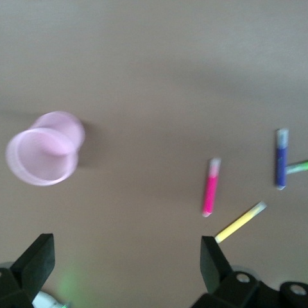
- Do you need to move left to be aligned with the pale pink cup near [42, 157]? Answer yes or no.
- yes
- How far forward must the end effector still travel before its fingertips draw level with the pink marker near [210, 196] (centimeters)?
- 34.3 cm
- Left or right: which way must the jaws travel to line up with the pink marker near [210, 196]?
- right
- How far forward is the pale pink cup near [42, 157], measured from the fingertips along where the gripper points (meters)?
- 0.268 m
